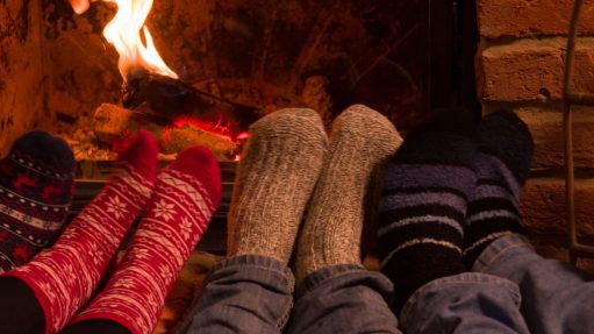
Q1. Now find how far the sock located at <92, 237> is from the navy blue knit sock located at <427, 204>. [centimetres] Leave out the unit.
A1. 44

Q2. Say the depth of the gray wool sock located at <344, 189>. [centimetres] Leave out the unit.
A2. 167

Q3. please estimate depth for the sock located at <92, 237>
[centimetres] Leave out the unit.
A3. 164

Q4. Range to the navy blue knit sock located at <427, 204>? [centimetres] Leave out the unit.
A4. 159

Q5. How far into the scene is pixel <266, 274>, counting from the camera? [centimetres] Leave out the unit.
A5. 148

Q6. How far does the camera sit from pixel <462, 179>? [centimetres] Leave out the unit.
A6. 161

